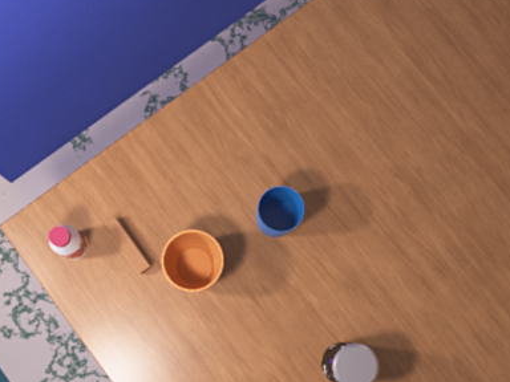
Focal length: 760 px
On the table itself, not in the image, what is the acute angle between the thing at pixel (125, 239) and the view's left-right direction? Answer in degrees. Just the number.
54
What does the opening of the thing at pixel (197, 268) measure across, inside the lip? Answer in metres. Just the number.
0.086
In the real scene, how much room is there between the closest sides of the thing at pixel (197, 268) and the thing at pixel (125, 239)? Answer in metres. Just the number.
0.029
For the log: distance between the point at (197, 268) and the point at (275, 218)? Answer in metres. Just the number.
0.151
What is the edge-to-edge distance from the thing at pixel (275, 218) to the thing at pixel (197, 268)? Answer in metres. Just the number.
0.073
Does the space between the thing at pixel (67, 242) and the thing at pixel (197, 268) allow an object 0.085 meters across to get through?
yep
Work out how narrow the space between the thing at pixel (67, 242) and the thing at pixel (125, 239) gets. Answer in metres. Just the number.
0.038
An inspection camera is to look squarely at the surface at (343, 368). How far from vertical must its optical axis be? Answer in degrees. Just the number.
2
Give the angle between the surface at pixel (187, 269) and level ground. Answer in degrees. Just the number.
0
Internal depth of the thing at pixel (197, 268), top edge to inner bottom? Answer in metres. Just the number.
0.096
